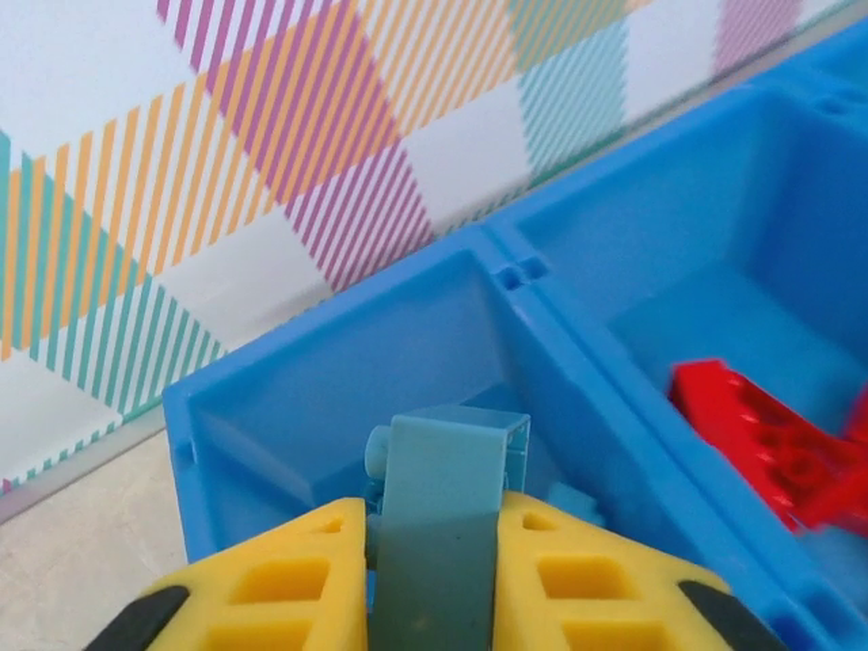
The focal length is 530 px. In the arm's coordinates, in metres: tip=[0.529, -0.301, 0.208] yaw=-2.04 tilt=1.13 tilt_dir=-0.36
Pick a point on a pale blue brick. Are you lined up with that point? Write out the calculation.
Pale blue brick: pixel (448, 468)
Where the gripper would land if it went straight down: (430, 528)
Gap right in the image ≈ 0.006 m
Gap up in the image ≈ 0.004 m
Image right, in the arm's axes = (cos(yaw), sin(yaw)) = (cos(-2.04), sin(-2.04)) = (-0.452, -0.892)
Image up, in the arm's axes = (-sin(yaw), cos(yaw)) = (0.892, -0.452)
Move = gap right · image right + gap up · image up = 0.006 · (-0.452, -0.892) + 0.004 · (0.892, -0.452) = (0.001, -0.007) m
Goal = tip + move = (0.529, -0.301) + (0.001, -0.007) = (0.530, -0.308) m
Length of the move = √(0.001² + (-0.007)²) = 0.007 m
Lined up (within 0.02 m)? 0.007 < 0.02, so yes
